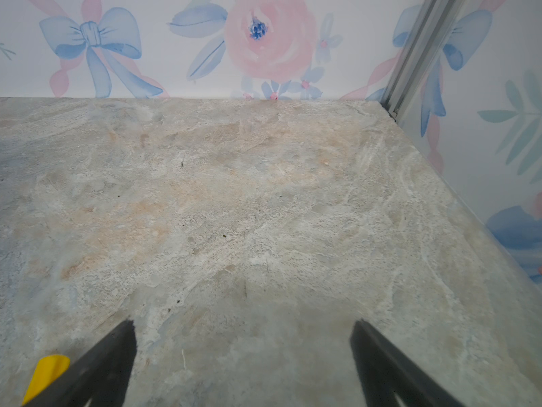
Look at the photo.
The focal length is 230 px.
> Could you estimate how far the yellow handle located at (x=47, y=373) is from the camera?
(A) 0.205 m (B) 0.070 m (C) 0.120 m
C
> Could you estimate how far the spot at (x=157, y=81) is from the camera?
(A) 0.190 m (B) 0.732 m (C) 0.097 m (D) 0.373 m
D
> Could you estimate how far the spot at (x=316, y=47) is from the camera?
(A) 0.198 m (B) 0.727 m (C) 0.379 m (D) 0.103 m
C
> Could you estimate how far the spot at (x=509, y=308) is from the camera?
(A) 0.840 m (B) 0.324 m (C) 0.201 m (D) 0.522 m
C
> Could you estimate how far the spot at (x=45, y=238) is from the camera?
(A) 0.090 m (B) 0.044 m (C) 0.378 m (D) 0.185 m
D
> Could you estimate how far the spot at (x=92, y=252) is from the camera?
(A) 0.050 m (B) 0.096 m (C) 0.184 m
C
